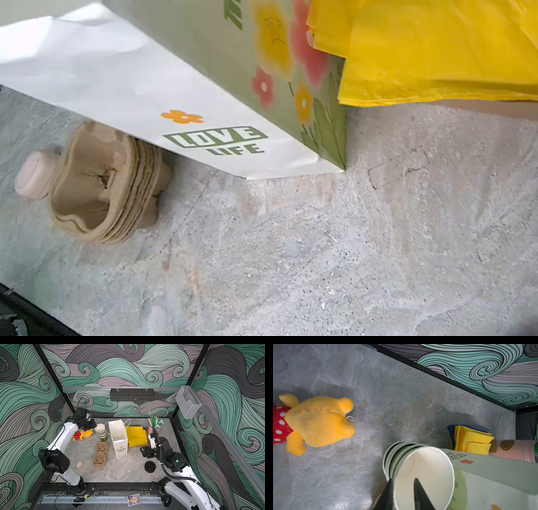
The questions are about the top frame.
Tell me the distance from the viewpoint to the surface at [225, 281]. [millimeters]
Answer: ~425 mm
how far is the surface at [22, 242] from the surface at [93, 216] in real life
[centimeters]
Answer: ~20.3 cm
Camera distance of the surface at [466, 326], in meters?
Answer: ~0.300 m
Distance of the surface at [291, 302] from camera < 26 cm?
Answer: no
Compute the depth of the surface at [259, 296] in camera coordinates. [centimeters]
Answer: ~40.1 cm
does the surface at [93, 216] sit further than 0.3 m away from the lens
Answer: yes
